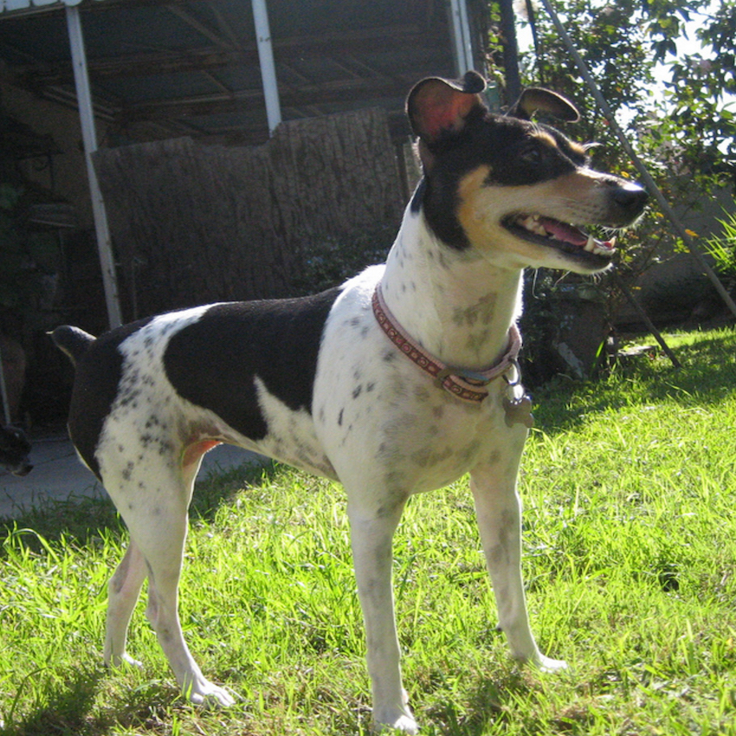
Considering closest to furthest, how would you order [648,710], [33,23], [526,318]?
[648,710]
[526,318]
[33,23]

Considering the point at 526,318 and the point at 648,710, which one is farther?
the point at 526,318

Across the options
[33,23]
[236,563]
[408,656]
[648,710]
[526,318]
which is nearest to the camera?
[648,710]

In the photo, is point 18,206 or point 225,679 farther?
point 18,206

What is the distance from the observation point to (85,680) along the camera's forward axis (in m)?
2.68

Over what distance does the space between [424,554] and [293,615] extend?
2.07 feet

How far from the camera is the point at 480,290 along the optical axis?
2.23 meters

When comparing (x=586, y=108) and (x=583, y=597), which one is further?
(x=586, y=108)

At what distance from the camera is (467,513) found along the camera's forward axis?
3.74 meters

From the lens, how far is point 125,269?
677cm

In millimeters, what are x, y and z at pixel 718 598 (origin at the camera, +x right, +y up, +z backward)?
(1082, -713, -2615)

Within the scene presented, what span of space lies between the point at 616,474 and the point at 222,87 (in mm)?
8082

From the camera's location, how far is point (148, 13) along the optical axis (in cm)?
775

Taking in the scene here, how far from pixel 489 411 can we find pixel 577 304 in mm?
4937

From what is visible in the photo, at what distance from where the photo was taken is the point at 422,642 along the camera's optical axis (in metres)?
2.66

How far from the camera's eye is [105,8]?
7047mm

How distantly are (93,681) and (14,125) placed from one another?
6443mm

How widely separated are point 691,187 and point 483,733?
8302 mm

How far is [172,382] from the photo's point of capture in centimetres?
273

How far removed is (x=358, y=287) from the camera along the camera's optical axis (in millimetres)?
2549

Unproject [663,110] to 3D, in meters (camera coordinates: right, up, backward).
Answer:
(3.15, 2.75, -9.02)

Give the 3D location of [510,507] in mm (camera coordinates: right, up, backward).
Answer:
(422, -414, -2508)

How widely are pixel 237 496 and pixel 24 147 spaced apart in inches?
202
